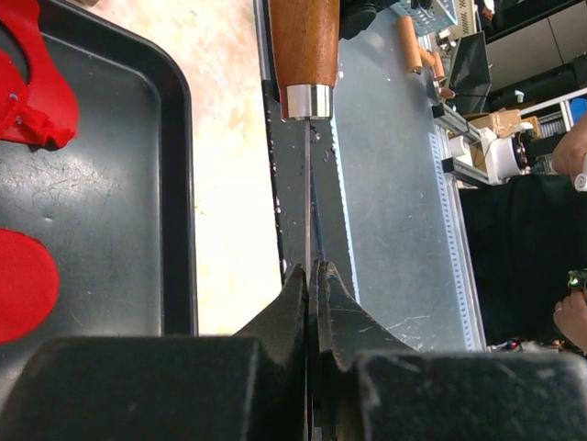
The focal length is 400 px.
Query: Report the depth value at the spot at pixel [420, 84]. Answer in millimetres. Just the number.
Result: 816
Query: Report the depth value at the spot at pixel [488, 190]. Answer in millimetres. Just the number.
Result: 984
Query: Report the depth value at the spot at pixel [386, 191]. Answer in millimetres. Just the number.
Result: 607
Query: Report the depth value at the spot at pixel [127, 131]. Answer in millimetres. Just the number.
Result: 312
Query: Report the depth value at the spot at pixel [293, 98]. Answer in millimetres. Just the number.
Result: 137
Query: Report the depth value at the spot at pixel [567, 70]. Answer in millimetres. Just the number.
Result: 3625
